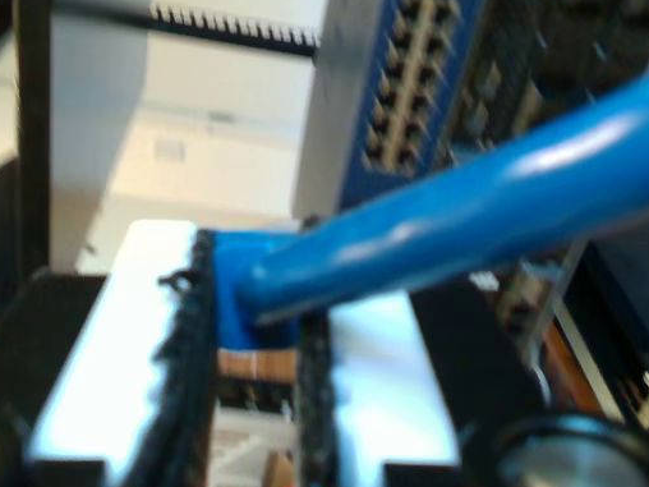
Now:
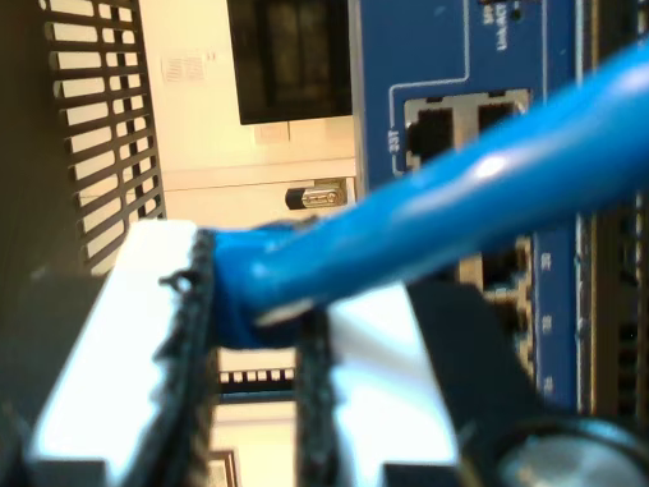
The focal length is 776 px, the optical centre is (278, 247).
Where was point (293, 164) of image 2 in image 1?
out of view
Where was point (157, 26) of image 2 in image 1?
out of view
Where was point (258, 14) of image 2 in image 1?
out of view
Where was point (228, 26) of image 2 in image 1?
out of view
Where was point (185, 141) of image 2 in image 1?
out of view
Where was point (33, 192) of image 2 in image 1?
out of view
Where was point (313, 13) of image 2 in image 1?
out of view
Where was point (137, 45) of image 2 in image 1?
out of view
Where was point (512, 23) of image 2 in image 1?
out of view
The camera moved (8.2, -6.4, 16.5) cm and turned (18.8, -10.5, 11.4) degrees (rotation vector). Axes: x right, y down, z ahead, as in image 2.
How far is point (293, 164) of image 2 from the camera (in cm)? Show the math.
Same point in image 1: out of view, so can't triangulate
Depth by eye ≈ 284.6 cm
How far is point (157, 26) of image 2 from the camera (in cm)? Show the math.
Same point in image 1: out of view, so can't triangulate
Depth by eye ≈ 276.5 cm
